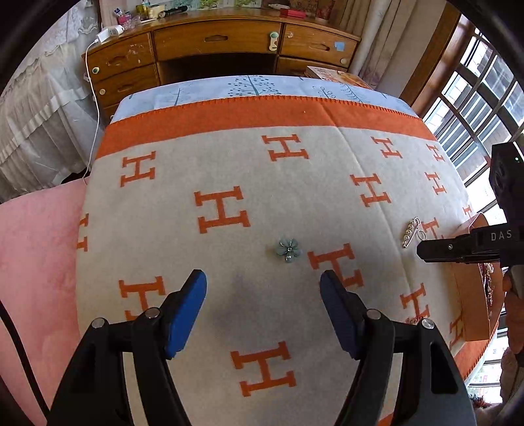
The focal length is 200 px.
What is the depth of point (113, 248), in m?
0.156
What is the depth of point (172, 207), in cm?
18.0
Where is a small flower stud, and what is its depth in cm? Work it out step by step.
Location: (288, 247)
Edges: (280, 240), (297, 257)
Apparent size = √((297 − 280)² + (257 − 240)²) = 24 px
Actual size ≈ 2.1 cm
Distance from the camera = focal length × actual size ÷ apparent size = 200 × 2.1 ÷ 24 = 17.5 cm
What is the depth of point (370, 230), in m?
0.191
